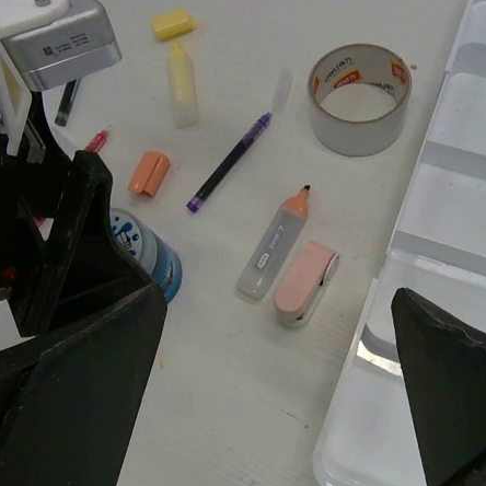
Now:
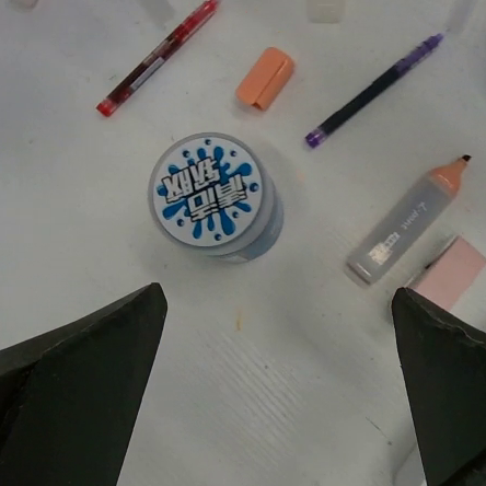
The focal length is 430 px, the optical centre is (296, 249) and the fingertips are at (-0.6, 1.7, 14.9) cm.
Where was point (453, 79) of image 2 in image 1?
[286, 139]
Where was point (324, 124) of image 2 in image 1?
[199, 192]
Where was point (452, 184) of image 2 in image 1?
[301, 208]
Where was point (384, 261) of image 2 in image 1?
[263, 277]
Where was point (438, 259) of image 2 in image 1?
[295, 260]
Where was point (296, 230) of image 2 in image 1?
[193, 277]
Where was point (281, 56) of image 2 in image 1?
[157, 154]
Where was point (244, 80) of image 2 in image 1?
[132, 177]
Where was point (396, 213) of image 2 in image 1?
[265, 240]
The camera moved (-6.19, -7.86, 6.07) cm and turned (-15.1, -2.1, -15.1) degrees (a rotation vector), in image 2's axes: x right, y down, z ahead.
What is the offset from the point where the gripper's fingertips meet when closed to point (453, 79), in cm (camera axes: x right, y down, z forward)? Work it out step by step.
Same point in image 1: (286, 139)
Lens distortion: small
With the camera's turn undone = (286, 139) rotated by (15.1, 2.1, 15.1) degrees = (350, 11)
Shift in x = 350 − 453 = -103 px
Pixels from centre = 350 − 296 = 54 px
Depth = (focal length × move right − pixels from centre × move ahead) ÷ shift = (430 × (-6.19) − 54 × 6.07) ÷ (-103) = (-2661.7 − 327.78) ÷ (-103) = -2989.48 ÷ (-103) = 29.0 cm
Right of the camera ≈ 10.7 cm
Down from the camera ≈ -11.6 cm
Offset = (right, down, depth) − fingertips = (10.7, -11.6, 29.0) − (-0.6, 1.7, 14.9) = (11.3, -13.3, 14.1) cm
Would the fingertips close on that exact spot? no
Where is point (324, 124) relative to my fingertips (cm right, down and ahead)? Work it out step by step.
Same point in image 1: (199, 192)
Lens distortion: small
With the camera's turn undone = (199, 192) rotated by (15.1, 2.1, 15.1) degrees = (243, 48)
Shift in x = 243 − 324 = -81 px
Pixels from centre = 243 − 296 = -53 px
Depth = (focal length × move right − pixels from centre × move ahead) ÷ shift = (430 × (-6.19) − (-53) × 6.07) ÷ (-81) = (-2661.7 − (-321.71)) ÷ (-81) = -2339.99 ÷ (-81) = 28.9 cm
Right of the camera = (x − centre x) × depth ÷ focal length = (324 − 296) × 28.9 ÷ 430 = 1.9 cm
Down from the camera = (y − centre y) × depth ÷ focal length = (124 − 249) × 28.9 ÷ 430 = -8.4 cm
Offset = (right, down, depth) − fingertips = (1.9, -8.4, 28.9) − (-0.6, 1.7, 14.9) = (2.5, -10.1, 14.0) cm
Would the fingertips close on that exact spot? no
